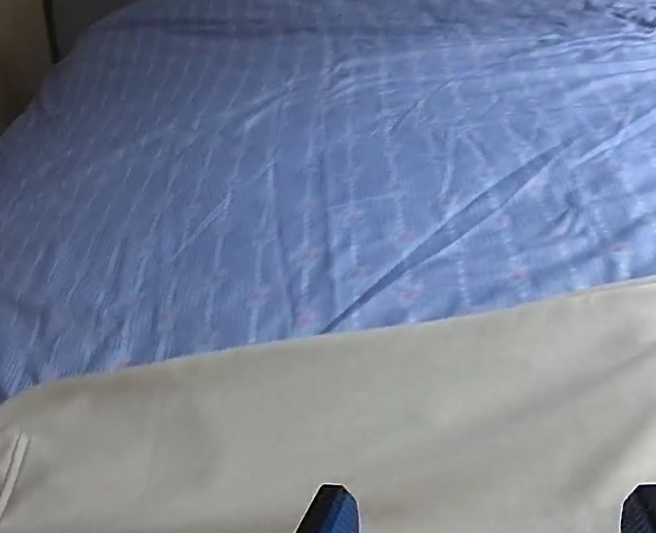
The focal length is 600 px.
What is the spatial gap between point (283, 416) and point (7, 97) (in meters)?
2.262

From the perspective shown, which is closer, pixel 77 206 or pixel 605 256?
pixel 605 256

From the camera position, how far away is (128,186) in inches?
34.08

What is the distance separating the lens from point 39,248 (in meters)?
0.816

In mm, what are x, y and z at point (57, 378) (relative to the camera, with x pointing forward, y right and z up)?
(603, -302, -110)

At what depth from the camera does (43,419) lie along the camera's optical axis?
52.5cm

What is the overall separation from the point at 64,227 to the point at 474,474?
0.694 meters

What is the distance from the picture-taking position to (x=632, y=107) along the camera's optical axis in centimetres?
72.6

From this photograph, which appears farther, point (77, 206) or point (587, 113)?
point (77, 206)

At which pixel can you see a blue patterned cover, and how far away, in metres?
(432, 151), 0.727 metres

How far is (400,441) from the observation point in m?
0.438

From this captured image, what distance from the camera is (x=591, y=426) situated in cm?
40.2

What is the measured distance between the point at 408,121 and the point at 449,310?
0.354 metres

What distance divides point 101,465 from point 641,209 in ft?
1.926

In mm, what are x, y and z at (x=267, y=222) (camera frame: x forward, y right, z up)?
(689, -71, 51)

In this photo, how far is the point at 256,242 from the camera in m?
0.667

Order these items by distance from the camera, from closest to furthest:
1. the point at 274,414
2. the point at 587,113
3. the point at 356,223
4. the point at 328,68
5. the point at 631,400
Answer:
1. the point at 631,400
2. the point at 274,414
3. the point at 356,223
4. the point at 587,113
5. the point at 328,68

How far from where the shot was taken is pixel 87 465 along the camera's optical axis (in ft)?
1.583
